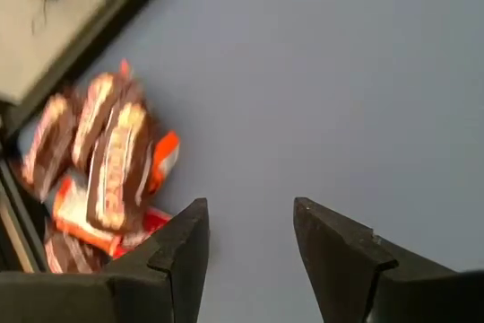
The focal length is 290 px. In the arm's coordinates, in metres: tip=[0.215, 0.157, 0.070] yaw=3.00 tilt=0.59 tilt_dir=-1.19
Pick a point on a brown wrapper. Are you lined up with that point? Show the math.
Brown wrapper: pixel (122, 162)
Where the gripper would land: (279, 212)
Offset right in the image: about -0.090 m
Offset up in the image: about 0.032 m
Image right, in the arm's axes = (cos(yaw), sin(yaw)) = (cos(3.00), sin(3.00)) = (-0.990, 0.141)
Image up, in the arm's axes = (-sin(yaw), cos(yaw)) = (-0.141, -0.990)
Move = offset right * image right + offset up * image up = -0.090 * (-0.990, 0.141) + 0.032 * (-0.141, -0.990) = (0.085, -0.044) m
Goal = tip + move = (0.215, 0.157) + (0.085, -0.044) = (0.300, 0.113) m
Distance to move = sqrt(0.085^2 + (-0.044)^2) = 0.096 m
Lined up (within 0.02 m)? 0.096 >= 0.02, so no
